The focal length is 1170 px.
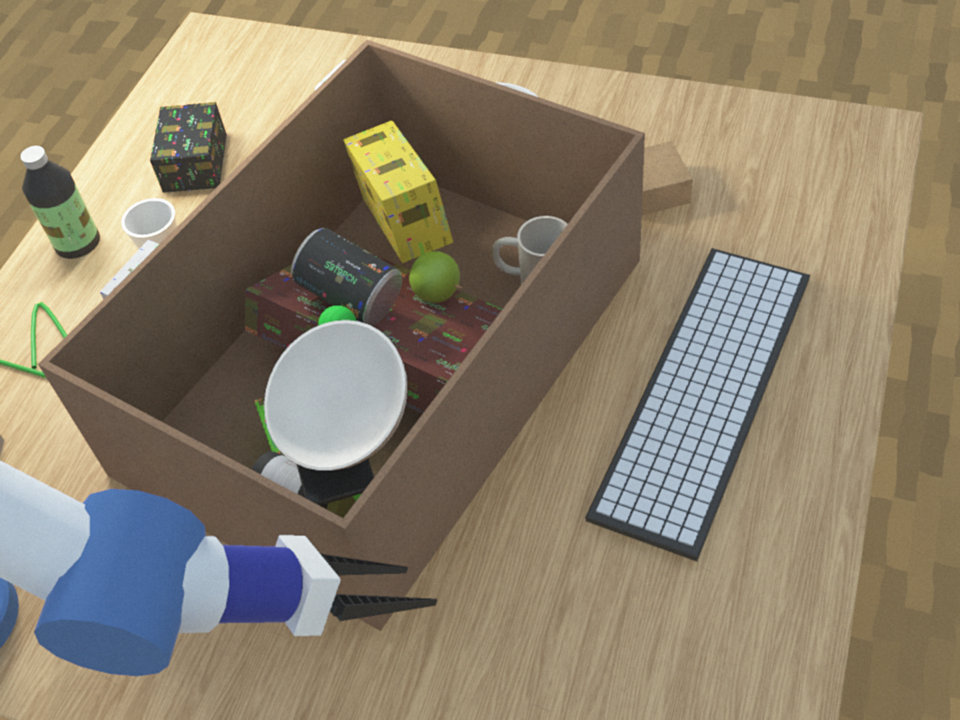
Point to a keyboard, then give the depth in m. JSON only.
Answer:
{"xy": [699, 405], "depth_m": 1.371}

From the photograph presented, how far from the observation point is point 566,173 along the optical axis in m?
1.48

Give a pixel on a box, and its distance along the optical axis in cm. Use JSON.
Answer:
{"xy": [399, 191], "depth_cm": 135.0}

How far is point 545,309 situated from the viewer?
130.5 cm

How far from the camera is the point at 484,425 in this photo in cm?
128.0

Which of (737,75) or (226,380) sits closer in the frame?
(226,380)

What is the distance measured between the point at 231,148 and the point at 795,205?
0.82m

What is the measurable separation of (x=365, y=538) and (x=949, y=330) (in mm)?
1577

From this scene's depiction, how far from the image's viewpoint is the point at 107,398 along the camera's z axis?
1.19m

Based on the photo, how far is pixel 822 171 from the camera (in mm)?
1611

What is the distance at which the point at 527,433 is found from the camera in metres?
1.39

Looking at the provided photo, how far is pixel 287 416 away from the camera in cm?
123.3

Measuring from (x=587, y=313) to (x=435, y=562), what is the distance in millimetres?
363

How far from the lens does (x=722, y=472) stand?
1.32 m

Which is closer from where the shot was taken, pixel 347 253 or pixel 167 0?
pixel 347 253

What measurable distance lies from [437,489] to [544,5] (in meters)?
2.10

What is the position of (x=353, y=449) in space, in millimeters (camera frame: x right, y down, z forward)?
(-131, 93, 1212)

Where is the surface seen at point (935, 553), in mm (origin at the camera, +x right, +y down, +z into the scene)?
(780, 332, 2009)

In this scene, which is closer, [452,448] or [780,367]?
[452,448]
